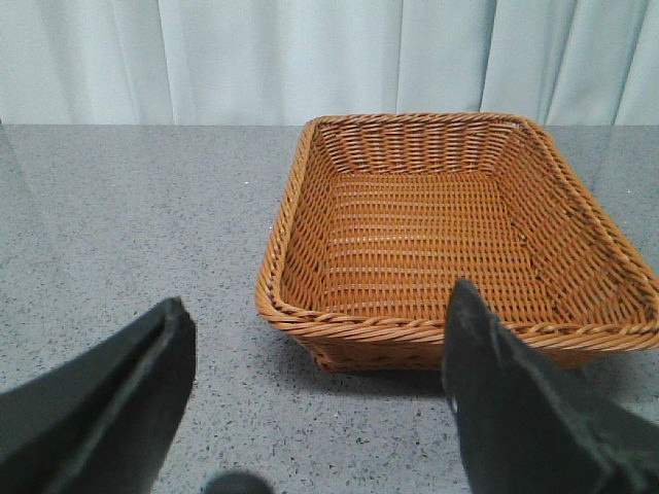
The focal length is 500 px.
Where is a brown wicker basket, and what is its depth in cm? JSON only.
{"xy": [402, 205], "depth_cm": 49.7}
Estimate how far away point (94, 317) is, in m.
0.382
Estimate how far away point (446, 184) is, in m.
0.530
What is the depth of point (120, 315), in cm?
38.4
